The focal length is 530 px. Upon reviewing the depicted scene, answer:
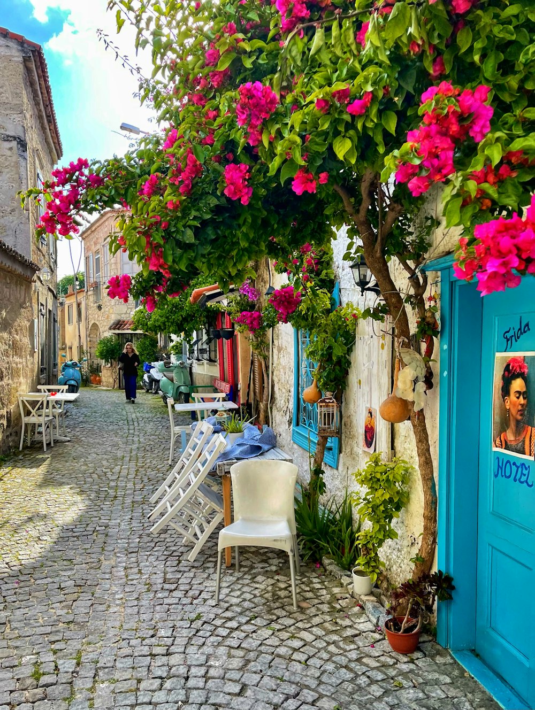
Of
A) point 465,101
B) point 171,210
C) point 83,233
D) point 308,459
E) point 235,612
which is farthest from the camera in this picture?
point 83,233

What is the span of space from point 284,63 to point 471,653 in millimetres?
3253

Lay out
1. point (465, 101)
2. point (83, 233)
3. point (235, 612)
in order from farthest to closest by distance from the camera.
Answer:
point (83, 233) > point (235, 612) > point (465, 101)

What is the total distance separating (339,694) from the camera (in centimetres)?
276

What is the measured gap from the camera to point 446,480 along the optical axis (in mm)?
3066

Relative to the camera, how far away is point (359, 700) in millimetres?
2719

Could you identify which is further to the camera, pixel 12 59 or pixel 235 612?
pixel 12 59

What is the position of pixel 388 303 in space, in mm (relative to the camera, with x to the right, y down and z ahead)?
(719, -303, 3168)

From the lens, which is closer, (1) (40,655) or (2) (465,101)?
(2) (465,101)

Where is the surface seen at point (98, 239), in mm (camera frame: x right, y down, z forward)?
(-8475, -5789, 26812)

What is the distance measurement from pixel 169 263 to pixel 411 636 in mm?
2518

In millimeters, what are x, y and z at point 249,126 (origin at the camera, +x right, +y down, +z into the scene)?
(-84, -1064, 2490)

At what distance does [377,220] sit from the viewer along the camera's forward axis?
3.41 meters

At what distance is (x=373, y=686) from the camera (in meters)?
2.82

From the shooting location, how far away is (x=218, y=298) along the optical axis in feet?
35.6

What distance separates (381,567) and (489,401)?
1.47m

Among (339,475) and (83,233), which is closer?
(339,475)

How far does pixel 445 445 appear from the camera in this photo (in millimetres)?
3070

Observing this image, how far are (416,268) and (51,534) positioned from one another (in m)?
4.27

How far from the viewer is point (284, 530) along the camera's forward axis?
383 centimetres

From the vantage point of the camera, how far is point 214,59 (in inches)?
114

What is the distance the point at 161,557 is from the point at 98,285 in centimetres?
2350

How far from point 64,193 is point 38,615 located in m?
2.83
